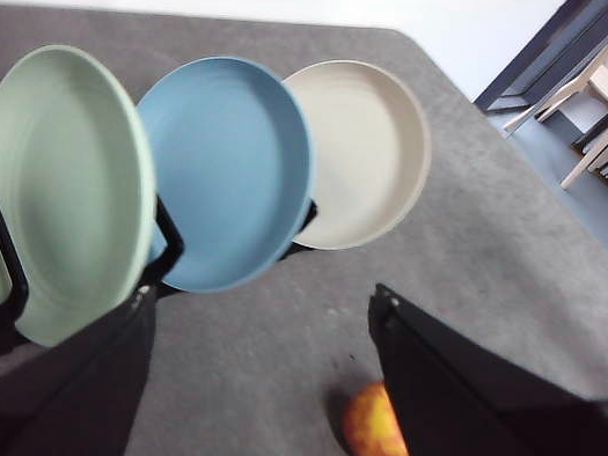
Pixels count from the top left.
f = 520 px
Laterally, the green plate at x=60, y=191 lies away from the gripper tips by 6 inches to the left.
Measured along the approach axis, the fingertips are short of the green plate at x=60, y=191 by 10 inches.
From the fingertips, the distance to the apple at x=378, y=428 comes to 13 inches.
